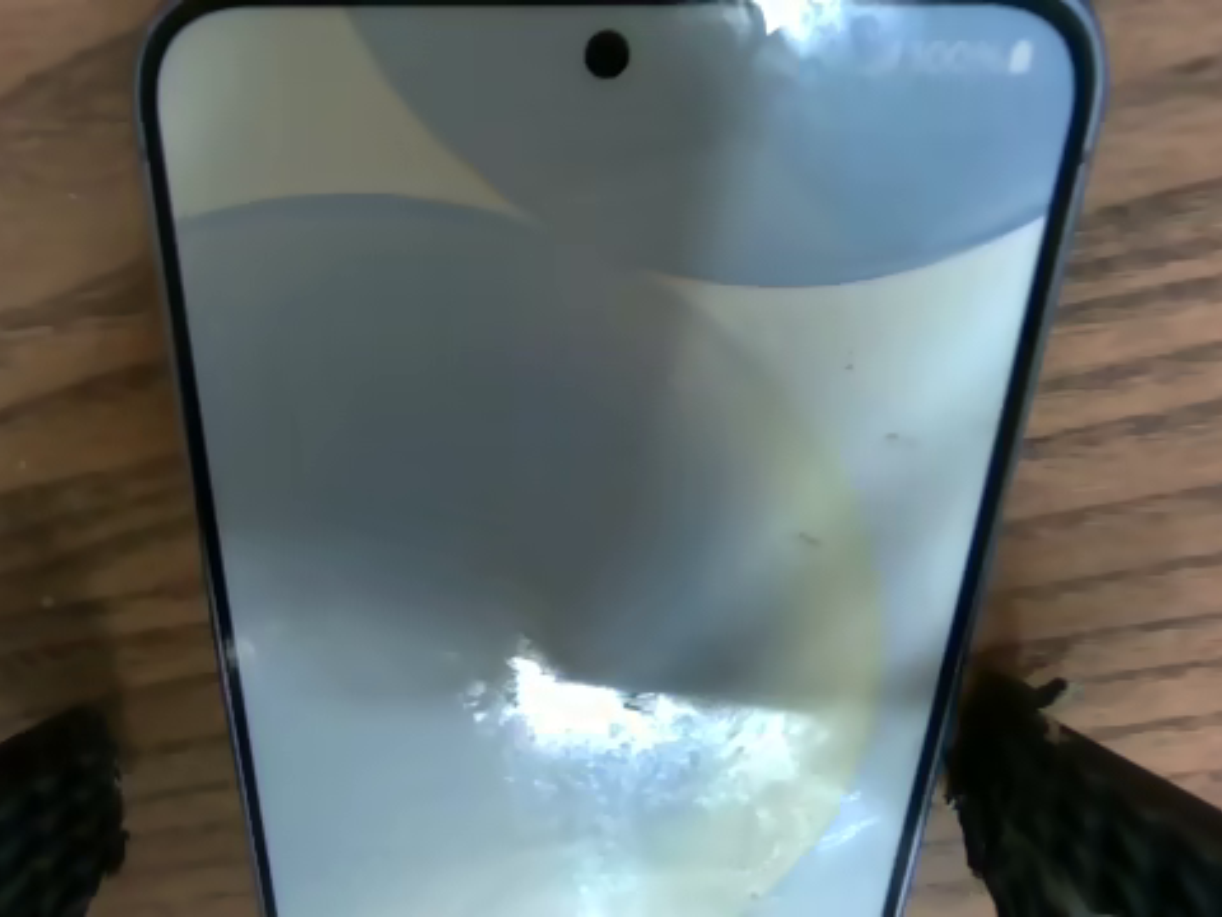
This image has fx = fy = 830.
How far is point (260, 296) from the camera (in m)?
0.070
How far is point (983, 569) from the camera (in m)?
0.080
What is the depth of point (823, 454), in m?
0.074
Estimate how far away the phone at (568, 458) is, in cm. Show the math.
Physical size ~ 7.5 cm
Endpoints: (192, 458), (1014, 458)
Apparent size = 1014 - 192 = 822 px
Depth = focal length * physical size / apparent size = 830 * 7.5 / 822 = 7.6 cm
